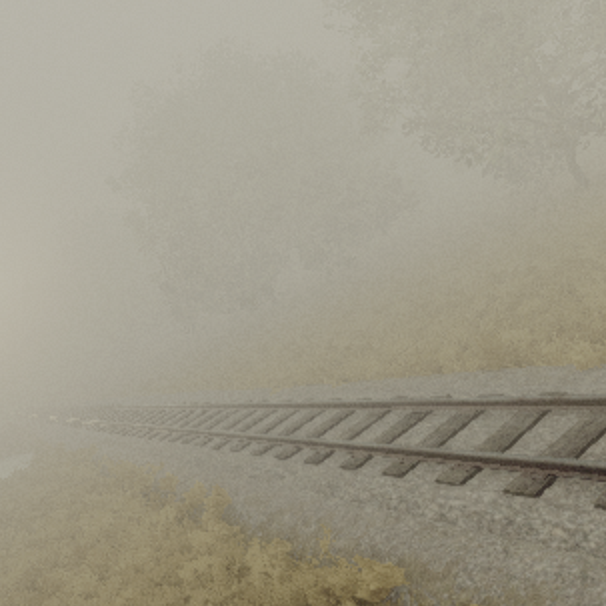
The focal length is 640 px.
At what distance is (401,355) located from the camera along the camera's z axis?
18.5 m

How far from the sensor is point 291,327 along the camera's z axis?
31941 millimetres

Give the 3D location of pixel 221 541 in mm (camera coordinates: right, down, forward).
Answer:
(-1587, 4351, 11820)

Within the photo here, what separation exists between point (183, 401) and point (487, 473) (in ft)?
61.1

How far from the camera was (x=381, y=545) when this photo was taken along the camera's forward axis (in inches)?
357

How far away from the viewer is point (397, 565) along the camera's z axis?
28.0 ft

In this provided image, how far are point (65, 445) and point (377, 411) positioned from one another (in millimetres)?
23159

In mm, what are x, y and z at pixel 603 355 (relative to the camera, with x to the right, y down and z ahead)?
(4724, 820, 11502)

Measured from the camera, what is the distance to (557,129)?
27.1 metres

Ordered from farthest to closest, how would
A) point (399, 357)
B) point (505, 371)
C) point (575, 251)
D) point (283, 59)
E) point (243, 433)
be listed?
point (283, 59) → point (575, 251) → point (399, 357) → point (243, 433) → point (505, 371)

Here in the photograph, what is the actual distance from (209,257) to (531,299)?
2457cm

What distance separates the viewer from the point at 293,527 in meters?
10.9

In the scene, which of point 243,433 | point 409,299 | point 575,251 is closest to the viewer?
point 243,433

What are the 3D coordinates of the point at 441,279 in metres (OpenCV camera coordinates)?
(4.93, -0.94, 25.41)

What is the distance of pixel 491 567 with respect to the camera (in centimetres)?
762

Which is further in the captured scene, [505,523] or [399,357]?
[399,357]

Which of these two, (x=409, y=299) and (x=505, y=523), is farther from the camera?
(x=409, y=299)

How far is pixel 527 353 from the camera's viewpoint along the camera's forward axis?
14.4 meters

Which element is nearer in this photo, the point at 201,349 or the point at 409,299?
the point at 409,299

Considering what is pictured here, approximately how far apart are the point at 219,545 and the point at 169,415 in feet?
44.4

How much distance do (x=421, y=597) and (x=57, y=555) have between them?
10.8m

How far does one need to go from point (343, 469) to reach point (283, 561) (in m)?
2.07
